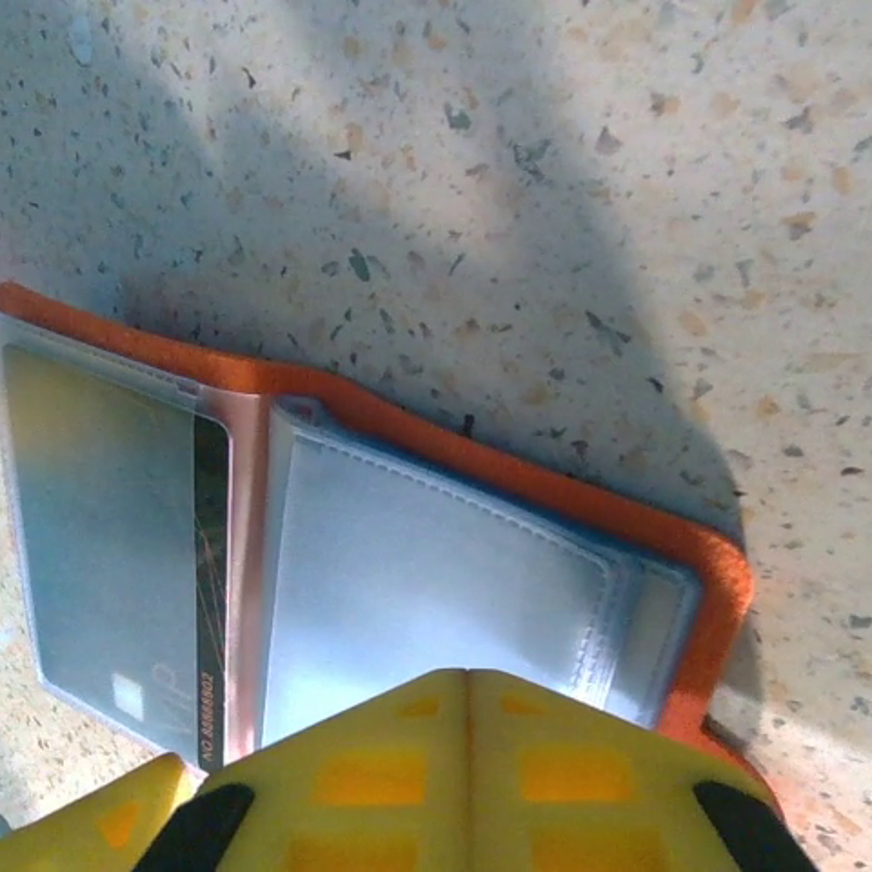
Robot, how far are your fingertips from the dark credit card near (113, 527)? Use inches. -> 3.2
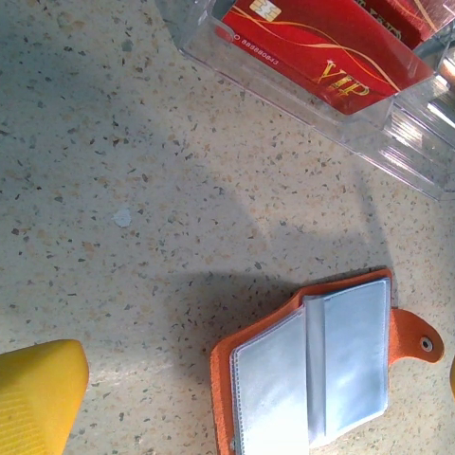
Robot, how far are your fingertips from the card holder near (338, 351)? Use inches. -> 5.4
